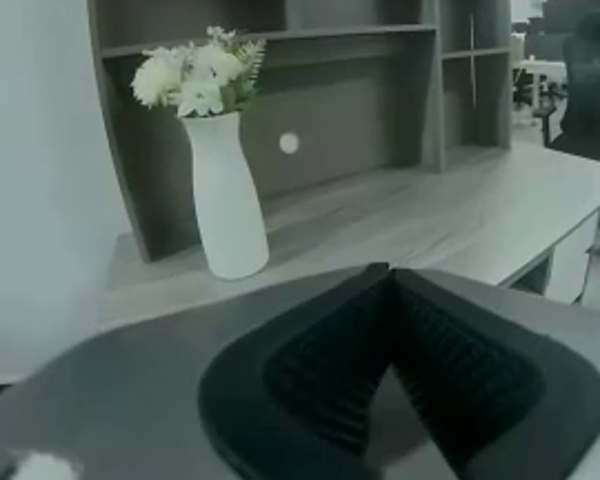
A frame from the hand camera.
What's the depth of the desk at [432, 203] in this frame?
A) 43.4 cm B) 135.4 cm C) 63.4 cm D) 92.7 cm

C)

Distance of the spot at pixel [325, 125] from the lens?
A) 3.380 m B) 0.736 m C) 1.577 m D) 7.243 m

B)

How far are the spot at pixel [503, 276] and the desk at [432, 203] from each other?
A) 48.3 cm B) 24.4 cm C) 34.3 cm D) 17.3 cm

B)

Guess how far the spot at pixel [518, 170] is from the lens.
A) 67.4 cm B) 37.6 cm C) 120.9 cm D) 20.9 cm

A)

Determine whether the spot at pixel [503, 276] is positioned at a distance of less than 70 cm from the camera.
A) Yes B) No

A)

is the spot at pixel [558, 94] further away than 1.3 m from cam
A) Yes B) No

A)

